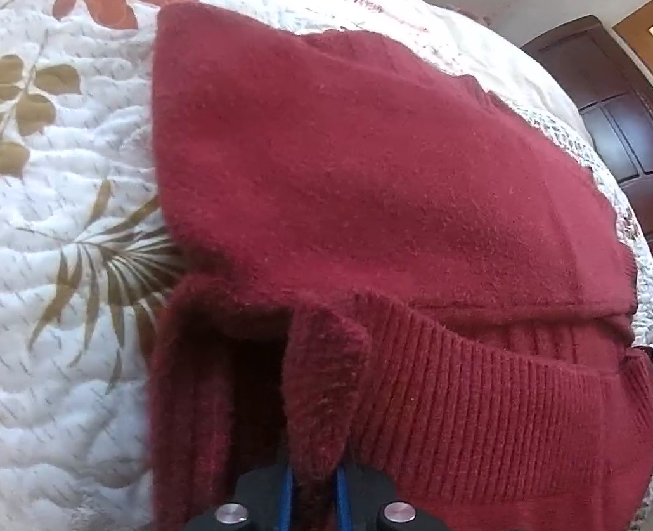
[request] Estimate the distance that separates the red sweater at <378, 173> and the spot at pixel <493, 399>. Tell me briefly.
[reply] Straight line: 11.7 centimeters.
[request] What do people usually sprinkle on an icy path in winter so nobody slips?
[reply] Salt or grit
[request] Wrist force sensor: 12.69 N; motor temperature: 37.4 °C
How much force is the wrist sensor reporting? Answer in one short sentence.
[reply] The wrist force sensor is reporting 12.69 N.
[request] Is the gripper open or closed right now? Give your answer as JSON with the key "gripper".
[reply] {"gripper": "closed"}
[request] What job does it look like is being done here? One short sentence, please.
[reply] It looks like a piece of clothing is being folded or unfolded on a bed.
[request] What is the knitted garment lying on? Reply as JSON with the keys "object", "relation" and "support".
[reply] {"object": "red sweater", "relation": "on", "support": "floral quilt"}
